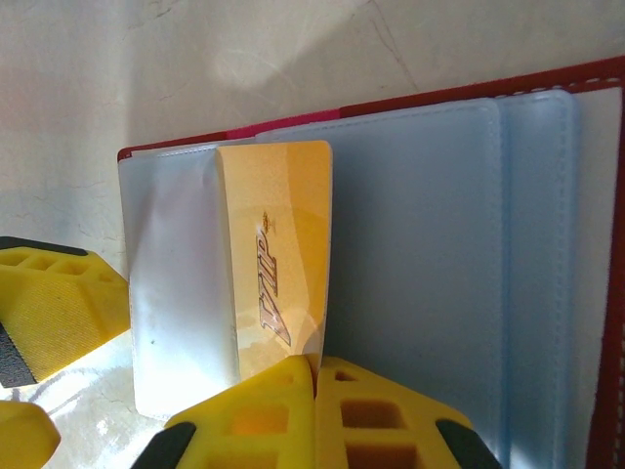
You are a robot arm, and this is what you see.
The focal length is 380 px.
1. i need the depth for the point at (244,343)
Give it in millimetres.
about 112 millimetres
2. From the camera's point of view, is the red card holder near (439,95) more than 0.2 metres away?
no
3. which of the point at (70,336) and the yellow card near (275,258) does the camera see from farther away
the point at (70,336)
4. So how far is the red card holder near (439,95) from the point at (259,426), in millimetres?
about 76 millimetres
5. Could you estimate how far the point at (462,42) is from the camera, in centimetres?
about 7.7 centimetres
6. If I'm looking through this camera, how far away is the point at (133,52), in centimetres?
about 14.4 centimetres
